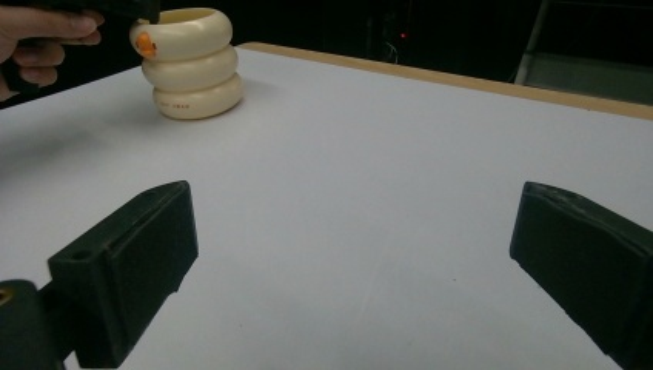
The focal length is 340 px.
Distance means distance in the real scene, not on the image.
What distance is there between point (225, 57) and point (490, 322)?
336mm

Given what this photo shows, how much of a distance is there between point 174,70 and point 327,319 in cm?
28.5

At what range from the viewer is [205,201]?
0.840 ft

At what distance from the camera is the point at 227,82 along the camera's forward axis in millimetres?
369

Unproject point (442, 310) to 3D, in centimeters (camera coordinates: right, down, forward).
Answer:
(6.2, 6.6, 17.6)

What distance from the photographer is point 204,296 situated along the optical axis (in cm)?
18.9

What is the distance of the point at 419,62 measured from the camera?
1.837m

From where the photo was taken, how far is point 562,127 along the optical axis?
32.0cm

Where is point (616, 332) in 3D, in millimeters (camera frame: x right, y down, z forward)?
(57, 29, 65)

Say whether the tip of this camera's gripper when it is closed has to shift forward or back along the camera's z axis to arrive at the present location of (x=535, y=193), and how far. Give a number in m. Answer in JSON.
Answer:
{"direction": "back", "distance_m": 0.031}

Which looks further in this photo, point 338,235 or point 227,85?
point 227,85

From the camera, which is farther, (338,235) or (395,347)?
(338,235)

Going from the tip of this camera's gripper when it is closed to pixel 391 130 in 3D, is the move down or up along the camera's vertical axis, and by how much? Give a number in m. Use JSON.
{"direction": "up", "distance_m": 0.060}

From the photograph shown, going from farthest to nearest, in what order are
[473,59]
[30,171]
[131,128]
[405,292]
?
1. [473,59]
2. [131,128]
3. [30,171]
4. [405,292]

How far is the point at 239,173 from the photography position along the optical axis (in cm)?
28.4

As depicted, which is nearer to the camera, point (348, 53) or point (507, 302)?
point (507, 302)

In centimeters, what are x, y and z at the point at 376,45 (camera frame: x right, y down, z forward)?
(27.9, -76.5, 183.7)

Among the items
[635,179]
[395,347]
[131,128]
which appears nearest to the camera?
[395,347]

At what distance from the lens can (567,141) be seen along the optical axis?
300mm

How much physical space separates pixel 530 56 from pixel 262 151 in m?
1.526

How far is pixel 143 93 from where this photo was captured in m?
0.439

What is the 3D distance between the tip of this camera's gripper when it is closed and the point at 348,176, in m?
0.163

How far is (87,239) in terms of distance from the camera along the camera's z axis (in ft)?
0.204

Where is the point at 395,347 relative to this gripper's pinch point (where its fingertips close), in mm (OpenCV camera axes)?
(25, 72, 49)

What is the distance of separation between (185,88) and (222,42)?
0.061m
